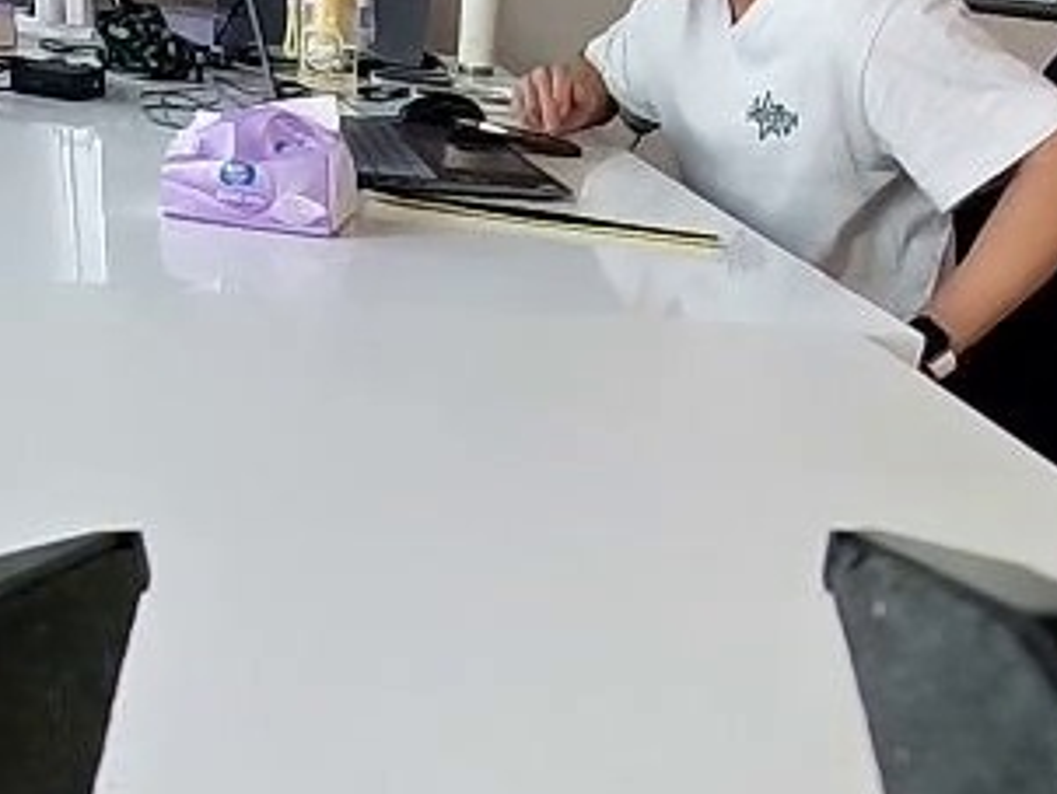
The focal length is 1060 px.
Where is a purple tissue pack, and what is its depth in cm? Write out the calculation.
Location: (257, 169)
Edge pixels: (162, 167), (351, 167)
Size in pixels = 351 - 162 = 189 px
Actual size ≈ 12.4 cm
Depth = focal length · actual size / size in pixels = 1060 · 12.4 / 189 = 69.5 cm
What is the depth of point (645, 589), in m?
0.34
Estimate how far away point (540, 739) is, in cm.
27.0
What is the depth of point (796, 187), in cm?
102.9
